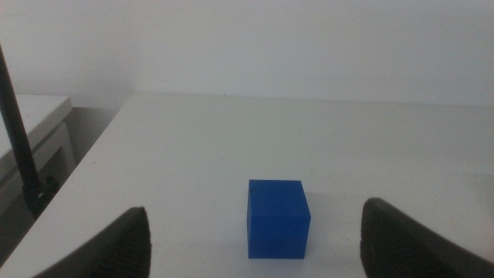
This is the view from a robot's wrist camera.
range to the dark thin pole - 432 mm
width (the blue cube) - 53 mm
estimated depth of the blue cube - 286 mm
